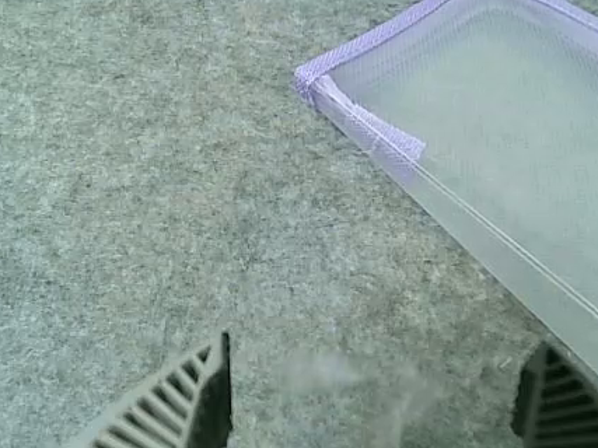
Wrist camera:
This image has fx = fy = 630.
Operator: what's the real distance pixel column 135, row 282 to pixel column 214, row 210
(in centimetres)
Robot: 4.3
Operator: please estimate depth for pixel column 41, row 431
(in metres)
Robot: 0.212
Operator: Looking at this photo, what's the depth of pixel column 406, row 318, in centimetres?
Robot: 23.5
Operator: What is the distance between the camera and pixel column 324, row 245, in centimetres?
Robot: 24.9
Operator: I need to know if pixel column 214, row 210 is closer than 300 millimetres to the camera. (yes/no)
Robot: yes
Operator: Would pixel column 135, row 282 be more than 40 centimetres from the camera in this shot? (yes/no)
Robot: no
